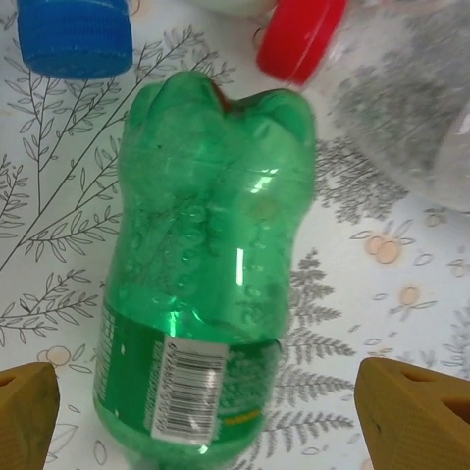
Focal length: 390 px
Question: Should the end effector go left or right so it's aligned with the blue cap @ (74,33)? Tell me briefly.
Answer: The answer is left.

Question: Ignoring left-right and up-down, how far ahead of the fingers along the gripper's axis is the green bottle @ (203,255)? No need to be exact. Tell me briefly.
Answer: 2cm along the approach axis.

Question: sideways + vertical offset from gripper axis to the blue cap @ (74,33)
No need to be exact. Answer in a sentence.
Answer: It's 4cm to the left and 8cm up in the gripper's frame.

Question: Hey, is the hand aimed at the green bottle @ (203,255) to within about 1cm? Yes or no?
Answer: No

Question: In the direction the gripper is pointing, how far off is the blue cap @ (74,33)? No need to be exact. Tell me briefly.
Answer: 5cm.

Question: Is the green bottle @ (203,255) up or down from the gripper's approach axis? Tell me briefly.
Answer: Move up.

